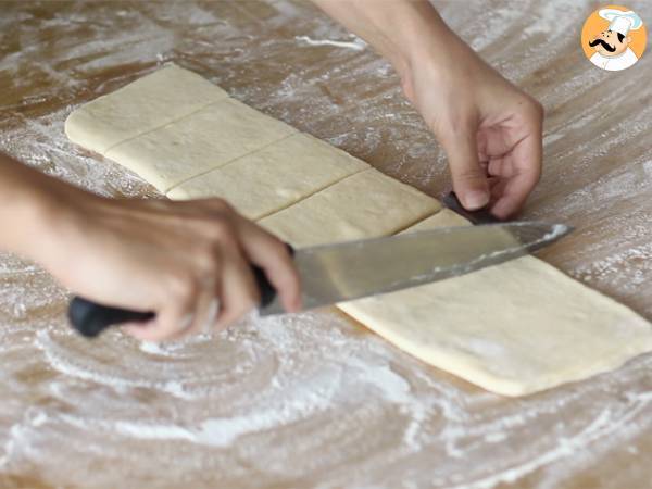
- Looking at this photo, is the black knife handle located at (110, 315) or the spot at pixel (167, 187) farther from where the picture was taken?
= spot at pixel (167, 187)
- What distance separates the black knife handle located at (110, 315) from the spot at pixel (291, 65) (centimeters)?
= 50.8
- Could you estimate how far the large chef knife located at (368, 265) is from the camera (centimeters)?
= 91.0
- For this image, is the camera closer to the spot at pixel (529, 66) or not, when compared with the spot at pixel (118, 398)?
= No
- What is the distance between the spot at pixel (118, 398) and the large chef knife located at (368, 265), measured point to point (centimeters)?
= 17.8
